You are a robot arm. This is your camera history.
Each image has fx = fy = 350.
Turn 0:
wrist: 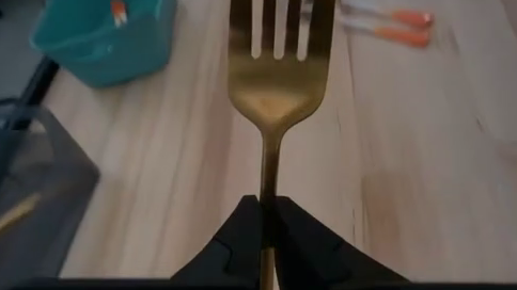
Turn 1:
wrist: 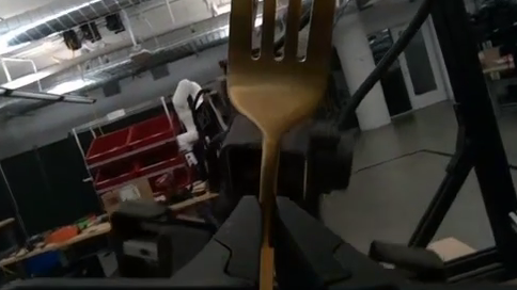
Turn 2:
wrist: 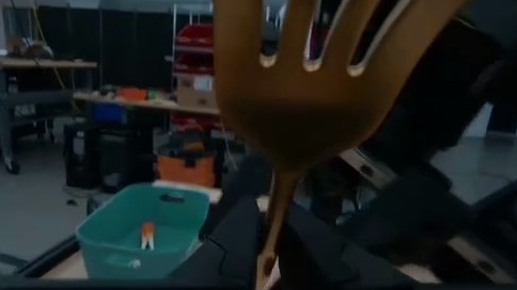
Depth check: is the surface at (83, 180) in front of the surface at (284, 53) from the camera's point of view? nope
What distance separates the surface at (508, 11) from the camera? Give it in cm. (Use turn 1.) approximately 334.5 cm
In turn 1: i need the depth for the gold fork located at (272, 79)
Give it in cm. approximately 9.9 cm
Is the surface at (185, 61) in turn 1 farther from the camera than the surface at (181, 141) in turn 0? yep
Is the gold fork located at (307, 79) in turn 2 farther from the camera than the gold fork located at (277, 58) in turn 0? nope
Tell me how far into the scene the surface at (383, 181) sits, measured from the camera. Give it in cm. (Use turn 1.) approximately 379.0 cm
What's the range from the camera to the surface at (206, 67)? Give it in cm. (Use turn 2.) approximately 384.7 cm
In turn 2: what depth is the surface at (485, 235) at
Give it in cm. approximately 15.4 cm
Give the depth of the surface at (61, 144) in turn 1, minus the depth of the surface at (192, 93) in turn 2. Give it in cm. 138.4 cm
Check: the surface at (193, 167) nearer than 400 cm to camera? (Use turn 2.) yep
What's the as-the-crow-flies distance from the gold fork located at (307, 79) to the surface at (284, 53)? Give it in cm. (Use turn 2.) approximately 0.7 cm
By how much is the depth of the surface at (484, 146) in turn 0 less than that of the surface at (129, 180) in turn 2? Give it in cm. 255.9 cm
